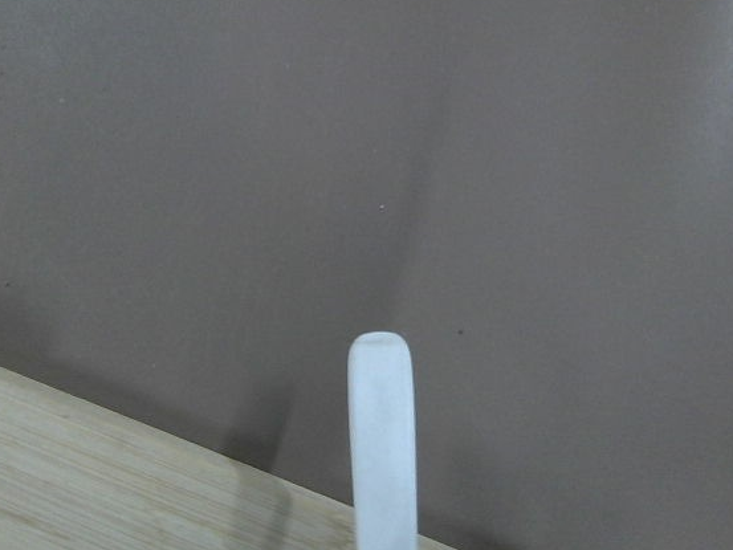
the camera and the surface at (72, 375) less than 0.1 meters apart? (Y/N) N
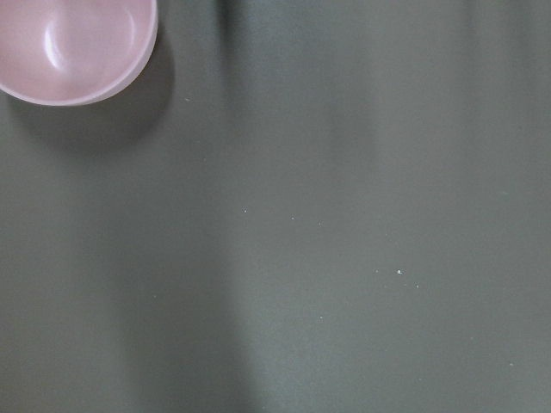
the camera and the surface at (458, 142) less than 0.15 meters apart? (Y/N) N
